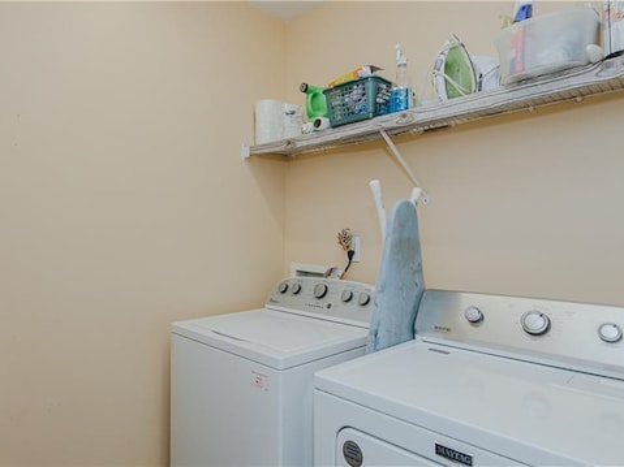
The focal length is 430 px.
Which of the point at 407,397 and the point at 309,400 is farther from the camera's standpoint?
the point at 309,400

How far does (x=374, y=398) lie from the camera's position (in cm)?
96

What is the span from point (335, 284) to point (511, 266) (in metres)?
0.68

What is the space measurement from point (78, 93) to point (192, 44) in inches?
22.7

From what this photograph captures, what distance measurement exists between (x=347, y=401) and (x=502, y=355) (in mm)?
521

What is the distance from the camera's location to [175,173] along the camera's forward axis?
6.06 feet

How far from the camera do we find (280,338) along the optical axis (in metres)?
1.47

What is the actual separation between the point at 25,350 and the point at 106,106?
937mm

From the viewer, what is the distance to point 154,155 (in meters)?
1.78

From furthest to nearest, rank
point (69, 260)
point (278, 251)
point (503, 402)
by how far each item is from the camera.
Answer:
1. point (278, 251)
2. point (69, 260)
3. point (503, 402)

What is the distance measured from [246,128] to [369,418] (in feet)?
5.10

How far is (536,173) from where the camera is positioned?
147 centimetres

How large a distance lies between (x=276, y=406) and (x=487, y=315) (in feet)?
2.25

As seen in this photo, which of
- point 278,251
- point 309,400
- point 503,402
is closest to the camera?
point 503,402

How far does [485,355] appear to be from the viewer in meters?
1.27

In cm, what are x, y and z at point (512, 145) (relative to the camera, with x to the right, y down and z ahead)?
(71, -31, 153)

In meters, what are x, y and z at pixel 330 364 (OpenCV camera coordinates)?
(0.06, 0.42, 1.38)

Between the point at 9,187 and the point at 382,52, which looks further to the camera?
the point at 382,52

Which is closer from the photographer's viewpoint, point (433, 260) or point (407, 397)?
point (407, 397)

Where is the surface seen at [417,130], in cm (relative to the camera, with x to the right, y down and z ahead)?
(42, -41, 174)

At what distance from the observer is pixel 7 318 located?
55.4 inches

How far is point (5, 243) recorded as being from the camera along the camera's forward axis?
1.41 meters

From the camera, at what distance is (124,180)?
169cm
